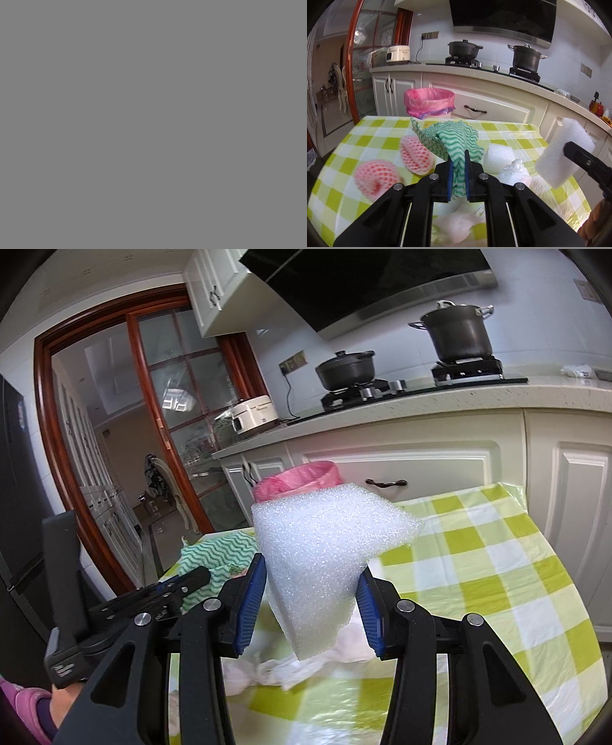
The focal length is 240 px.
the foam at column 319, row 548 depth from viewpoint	0.089 m
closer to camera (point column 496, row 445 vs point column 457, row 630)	point column 457, row 630
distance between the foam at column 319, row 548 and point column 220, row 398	1.802 m
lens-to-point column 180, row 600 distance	0.154 m
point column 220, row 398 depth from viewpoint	1.596 m
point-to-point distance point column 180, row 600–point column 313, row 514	0.135 m
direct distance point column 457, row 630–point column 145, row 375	1.770 m
